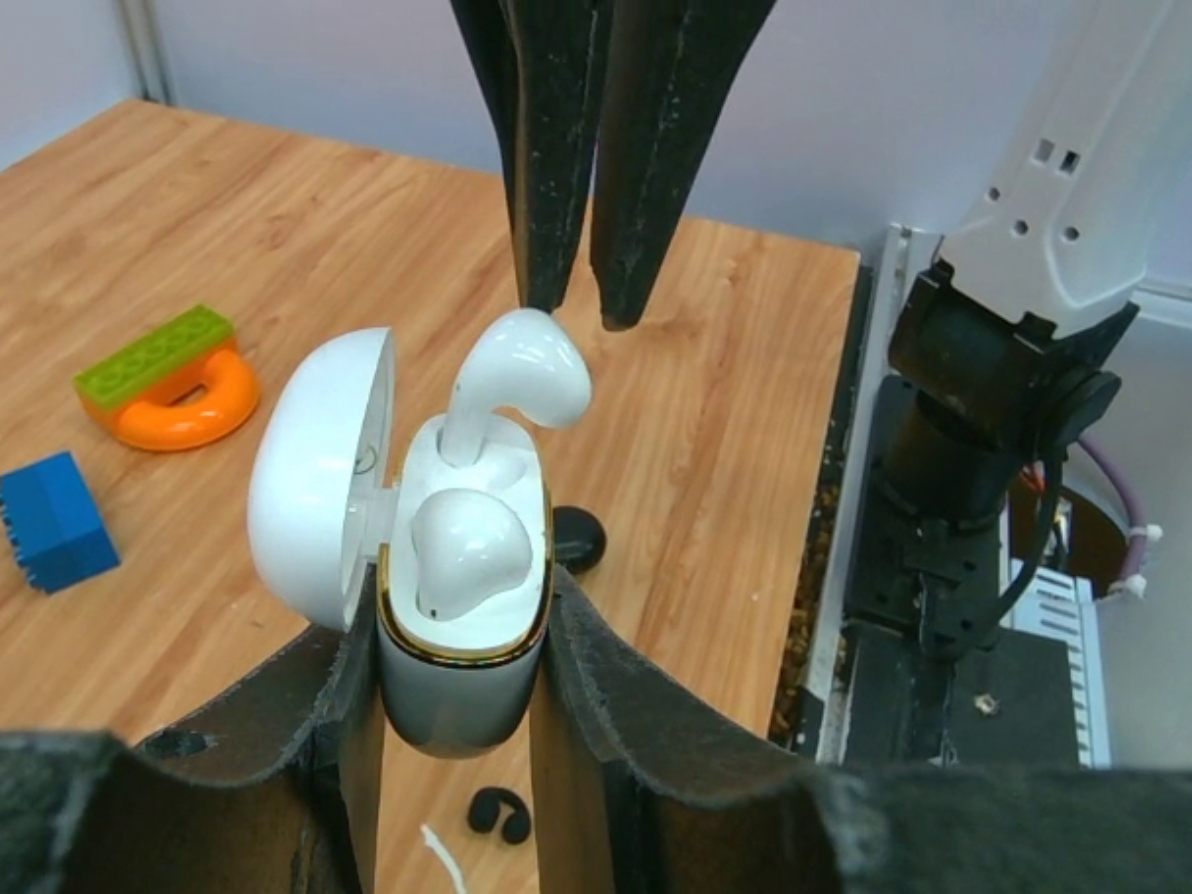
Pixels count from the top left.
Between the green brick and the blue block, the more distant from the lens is the green brick.
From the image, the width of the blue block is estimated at 42 mm.
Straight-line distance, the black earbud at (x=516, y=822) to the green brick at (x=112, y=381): 500 mm.
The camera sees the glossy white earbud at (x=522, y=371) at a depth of 117 mm.
